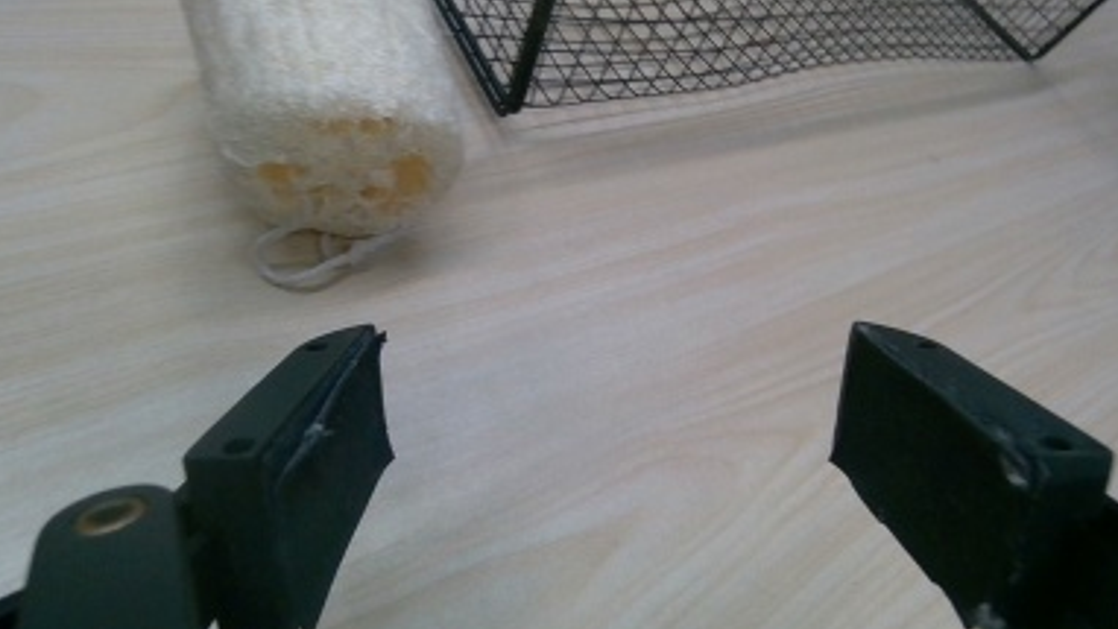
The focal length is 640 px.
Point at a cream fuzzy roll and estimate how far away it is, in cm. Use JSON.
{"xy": [329, 80], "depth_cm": 13.8}
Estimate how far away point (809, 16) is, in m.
0.34
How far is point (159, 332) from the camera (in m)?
0.16
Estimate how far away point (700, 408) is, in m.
0.19
